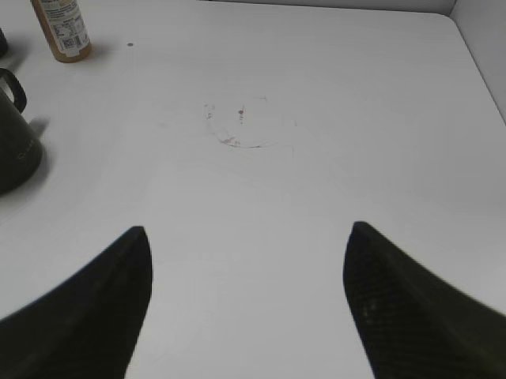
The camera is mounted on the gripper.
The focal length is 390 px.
The TCP must translate sideways to align with the black mug at [20, 145], by 214 mm to the left.
The left-right offset of the handle at [20, 96] with respect to the end effector is 246 mm to the left.
For the fingertips to be even with the handle at [20, 96], the arm must advance 332 mm.
The axial distance from the jaws to the black mug at [20, 145] is 255 mm.
